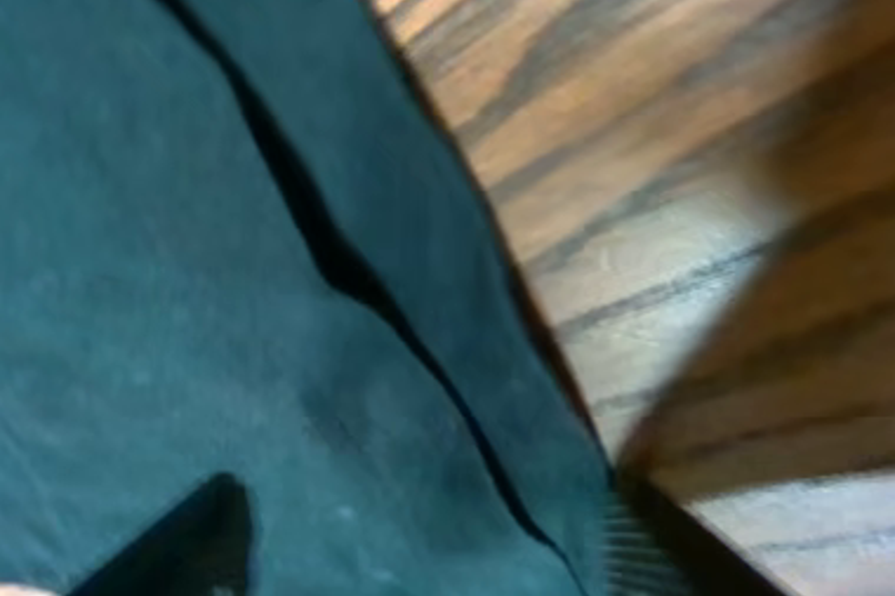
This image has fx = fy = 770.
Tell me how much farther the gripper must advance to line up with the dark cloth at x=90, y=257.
2.7 cm.
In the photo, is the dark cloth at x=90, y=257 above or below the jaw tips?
Above.
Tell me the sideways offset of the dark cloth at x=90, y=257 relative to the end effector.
Left 4.9 cm.
